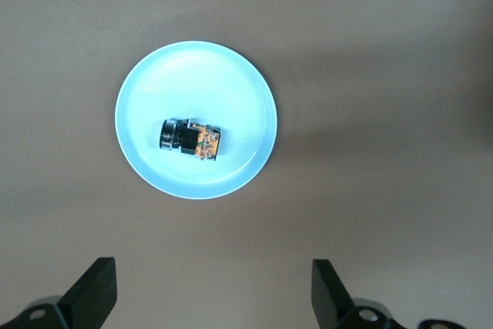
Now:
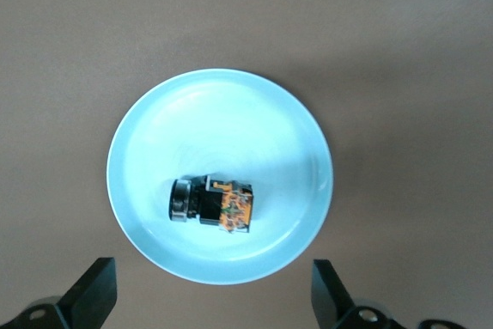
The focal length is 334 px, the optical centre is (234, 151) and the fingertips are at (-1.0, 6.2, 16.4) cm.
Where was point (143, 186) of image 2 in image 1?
[140, 124]
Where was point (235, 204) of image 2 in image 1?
[207, 139]
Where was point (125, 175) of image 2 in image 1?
[128, 115]
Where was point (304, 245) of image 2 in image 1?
[252, 176]
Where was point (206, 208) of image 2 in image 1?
[186, 141]
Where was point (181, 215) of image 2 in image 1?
[168, 144]
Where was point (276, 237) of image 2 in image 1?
[234, 169]
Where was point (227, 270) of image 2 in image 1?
[197, 189]
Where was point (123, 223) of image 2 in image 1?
[125, 150]
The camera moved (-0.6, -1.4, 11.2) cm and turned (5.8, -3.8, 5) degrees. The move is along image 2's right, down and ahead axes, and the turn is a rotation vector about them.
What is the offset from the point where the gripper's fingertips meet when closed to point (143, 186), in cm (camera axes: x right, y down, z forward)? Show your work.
Match in image 1: (140, 124)
Lens distortion: small
Corrected for the turn = (140, 124) rotated by (-5.8, 3.8, -5) degrees = (163, 165)
Parallax in y = 165 - 186 = -21 px
Pixels from centre = 165 - 151 = 14 px
Depth = (focal length * move down - pixels from centre * move ahead) / parallax = (334 * (-1.4) - 14 * 11.2) / (-21) = (-467.6 - 156.8) / (-21) = -624.4 / (-21) = 29.7 cm
Right of the camera = (x - centre x) * depth / focal length = (143 - 234) * 29.7 / 334 = -8.1 cm
Down from the camera = (y - centre y) * depth / focal length = (186 - 151) * 29.7 / 334 = 3.1 cm
Offset = (right, down, depth) - fingertips = (-8.1, 3.1, 29.7) - (-1.0, 6.2, 16.4) = (-7.1, -3.1, 13.3) cm
Between the fingers? no
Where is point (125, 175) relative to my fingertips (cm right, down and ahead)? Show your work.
Match in image 1: (128, 115)
Lens distortion: small
Corrected for the turn = (128, 115) rotated by (-5.8, 3.8, -5) degrees = (151, 157)
Parallax in x = 151 - 125 = 26 px
Pixels from centre = 151 - 234 = -83 px
Depth = (focal length * move right - pixels from centre * move ahead) / parallax = (334 * (-0.6) - (-83) * 11.2) / 26 = (-200.4 - (-929.6)) / 26 = 729.2 / 26 = 28.0 cm
Right of the camera = (x - centre x) * depth / focal length = (125 - 234) * 28.0 / 334 = -9.1 cm
Down from the camera = (y - centre y) * depth / focal length = (175 - 151) * 28.0 / 334 = 2.0 cm
Offset = (right, down, depth) - fingertips = (-9.1, 2.0, 28.0) - (-1.0, 6.2, 16.4) = (-8.1, -4.2, 11.6) cm
Between the fingers? no
